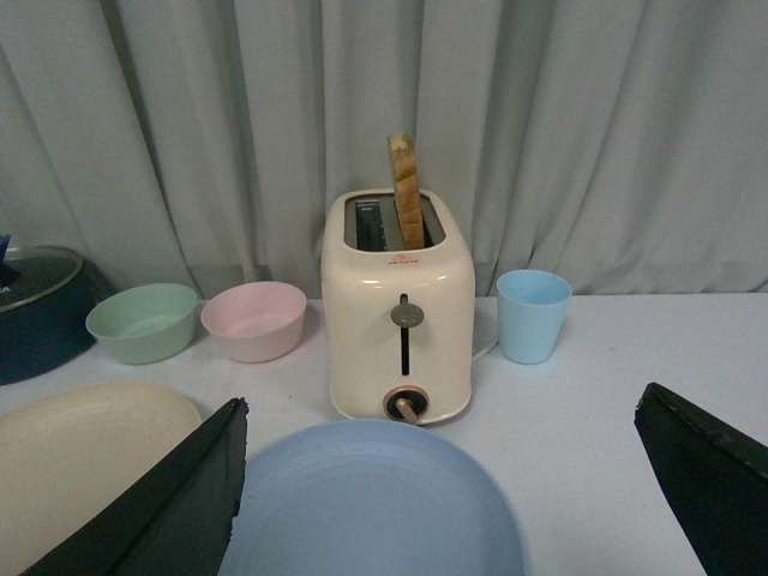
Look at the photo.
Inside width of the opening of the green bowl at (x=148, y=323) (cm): 10
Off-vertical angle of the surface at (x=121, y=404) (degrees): 54
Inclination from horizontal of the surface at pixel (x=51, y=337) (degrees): 86
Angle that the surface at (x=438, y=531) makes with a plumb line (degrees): 87
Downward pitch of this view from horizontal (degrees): 30
